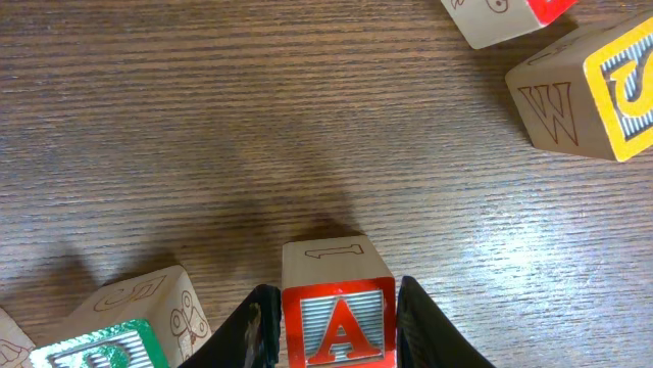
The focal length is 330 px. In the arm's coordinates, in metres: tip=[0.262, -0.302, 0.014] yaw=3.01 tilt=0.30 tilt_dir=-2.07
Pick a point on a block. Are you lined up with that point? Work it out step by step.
Block: at (582, 86)
Where the gripper would land: (323, 302)
Gap right in the picture ≈ 0.066 m
Gap up in the picture ≈ 0.060 m
Picture right, in the arm's axes = (cos(yaw), sin(yaw)) = (cos(3.01), sin(3.01)) = (-0.991, 0.131)
Picture up, in the arm's axes = (-sin(yaw), cos(yaw)) = (-0.131, -0.991)
Move = gap right × picture right + gap up × picture up = 0.066 × (-0.991, 0.131) + 0.060 × (-0.131, -0.991) = (-0.073, -0.051) m
Goal = tip + move = (0.262, -0.302) + (-0.073, -0.051) = (0.189, -0.353) m
Distance to move = √((-0.073)² + (-0.051)²) = 0.089 m
Lined up (within 0.02 m)? 0.089 ≥ 0.02, so no
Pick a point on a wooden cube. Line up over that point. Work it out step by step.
Wooden cube: at (493, 20)
Where the gripper would land: (323, 302)
Gap right in the picture ≈ 0.048 m
Gap up in the picture ≈ 0.079 m
Picture right, in the arm's axes = (cos(yaw), sin(yaw)) = (cos(3.01), sin(3.01)) = (-0.991, 0.131)
Picture up, in the arm's axes = (-sin(yaw), cos(yaw)) = (-0.131, -0.991)
Move = gap right × picture right + gap up × picture up = 0.048 × (-0.991, 0.131) + 0.079 × (-0.131, -0.991) = (-0.058, -0.072) m
Goal = tip + move = (0.262, -0.302) + (-0.058, -0.072) = (0.204, -0.374) m
Distance to move = √((-0.058)² + (-0.072)²) = 0.092 m
Lined up before moving (within 0.02 m)? 0.092 ≥ 0.02, so no
